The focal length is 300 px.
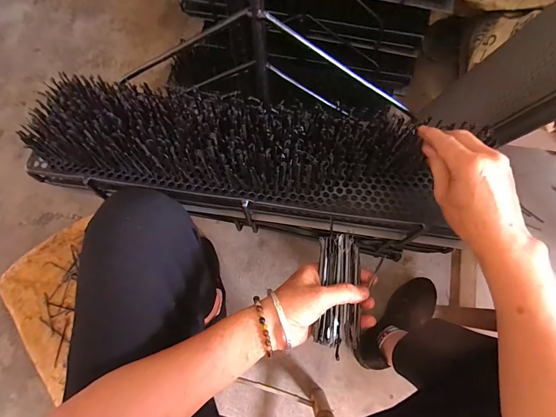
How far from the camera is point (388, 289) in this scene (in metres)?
0.752

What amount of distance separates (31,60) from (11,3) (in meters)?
0.259

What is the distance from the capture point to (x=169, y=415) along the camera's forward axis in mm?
278

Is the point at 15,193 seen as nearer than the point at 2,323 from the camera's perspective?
No

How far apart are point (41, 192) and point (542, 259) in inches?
43.03

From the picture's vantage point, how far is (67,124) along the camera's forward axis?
372 millimetres

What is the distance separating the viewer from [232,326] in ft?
0.978

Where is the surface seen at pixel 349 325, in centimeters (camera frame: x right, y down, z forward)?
(7.8, 12.7, 32.6)

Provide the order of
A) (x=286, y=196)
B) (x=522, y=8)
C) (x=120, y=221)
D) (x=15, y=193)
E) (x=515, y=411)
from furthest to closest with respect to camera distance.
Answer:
(x=15, y=193)
(x=522, y=8)
(x=286, y=196)
(x=120, y=221)
(x=515, y=411)

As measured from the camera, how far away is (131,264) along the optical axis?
1.026 ft

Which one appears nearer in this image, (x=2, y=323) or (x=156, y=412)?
(x=156, y=412)

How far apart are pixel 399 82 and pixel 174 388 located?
2.876ft

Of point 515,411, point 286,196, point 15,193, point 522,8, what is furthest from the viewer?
point 15,193

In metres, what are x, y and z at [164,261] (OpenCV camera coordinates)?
(-0.126, 0.059, 0.335)

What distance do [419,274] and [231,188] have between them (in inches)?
23.01

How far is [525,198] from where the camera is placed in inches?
32.70

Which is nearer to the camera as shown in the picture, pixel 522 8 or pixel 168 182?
pixel 168 182

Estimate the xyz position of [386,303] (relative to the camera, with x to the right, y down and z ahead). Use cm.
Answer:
(26.7, 23.4, 74.3)

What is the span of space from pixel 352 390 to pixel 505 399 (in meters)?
0.505

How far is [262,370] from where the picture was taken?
720mm

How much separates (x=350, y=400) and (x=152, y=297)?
1.934 feet

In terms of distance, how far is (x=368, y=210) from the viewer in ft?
1.227

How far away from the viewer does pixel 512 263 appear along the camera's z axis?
25.2 centimetres
